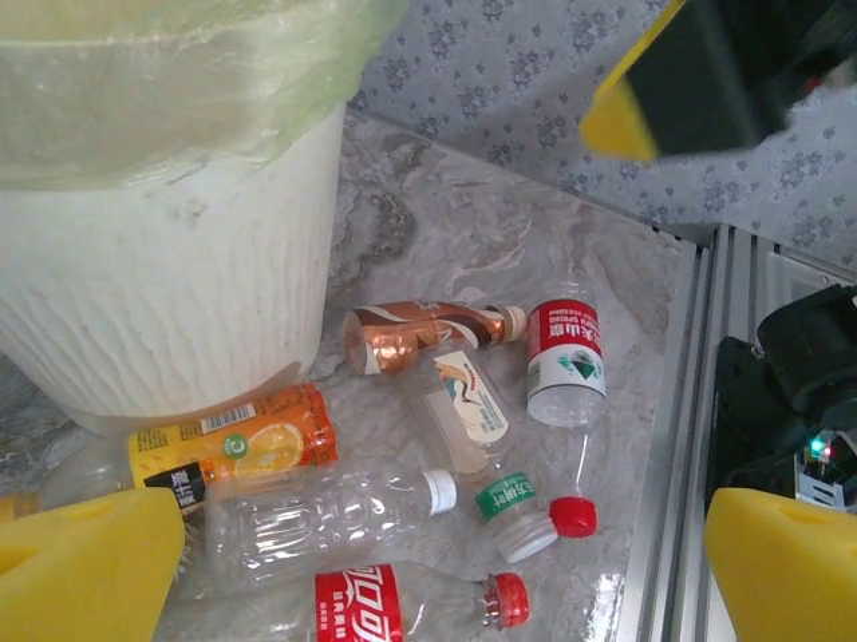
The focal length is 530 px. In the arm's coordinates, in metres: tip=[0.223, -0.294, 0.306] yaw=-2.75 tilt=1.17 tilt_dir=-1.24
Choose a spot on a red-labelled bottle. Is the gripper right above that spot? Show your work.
Red-labelled bottle: at (363, 603)
Spot straight below the gripper: below the picture
Offset right in the picture ≈ -0.011 m
Offset up in the picture ≈ 0.037 m
Picture right, in the arm's axes = (cos(yaw), sin(yaw)) = (cos(-2.75), sin(-2.75)) = (-0.924, -0.382)
Picture up, in the arm's axes = (-sin(yaw), cos(yaw)) = (0.382, -0.924)
Move = offset right · picture right + offset up · picture up = -0.011 · (-0.924, -0.382) + 0.037 · (0.382, -0.924) = (0.024, -0.030) m
New position = tip + move = (0.223, -0.294) + (0.024, -0.030) = (0.247, -0.324) m
Distance to move = √(0.024² + (-0.030)²) = 0.038 m
Lined up (within 0.02 m)? 0.038 ≥ 0.02, so no
